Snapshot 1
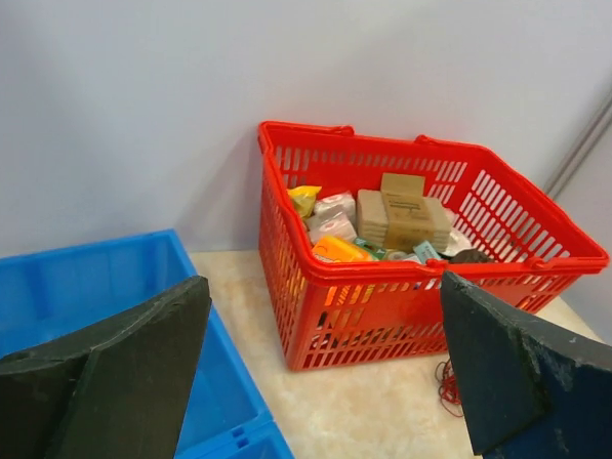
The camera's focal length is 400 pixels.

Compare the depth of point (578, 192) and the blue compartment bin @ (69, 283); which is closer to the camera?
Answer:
blue compartment bin @ (69, 283)
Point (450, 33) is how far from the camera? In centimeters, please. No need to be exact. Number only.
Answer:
60
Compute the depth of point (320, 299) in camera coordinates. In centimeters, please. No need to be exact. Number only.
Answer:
43
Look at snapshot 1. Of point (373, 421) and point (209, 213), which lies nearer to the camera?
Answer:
point (373, 421)
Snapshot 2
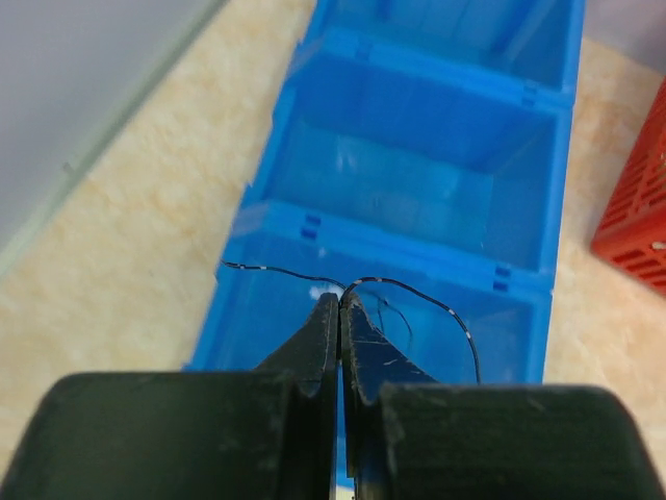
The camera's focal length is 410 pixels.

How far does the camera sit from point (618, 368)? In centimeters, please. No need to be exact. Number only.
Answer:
38
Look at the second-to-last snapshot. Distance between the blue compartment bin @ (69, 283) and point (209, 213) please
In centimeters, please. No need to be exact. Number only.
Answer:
24
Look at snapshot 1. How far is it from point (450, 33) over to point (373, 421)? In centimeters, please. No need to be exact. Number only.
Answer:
58
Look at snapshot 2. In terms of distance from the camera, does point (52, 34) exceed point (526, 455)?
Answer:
yes
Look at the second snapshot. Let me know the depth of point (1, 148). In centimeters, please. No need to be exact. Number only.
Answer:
35
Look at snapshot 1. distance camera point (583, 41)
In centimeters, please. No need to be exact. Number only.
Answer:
68
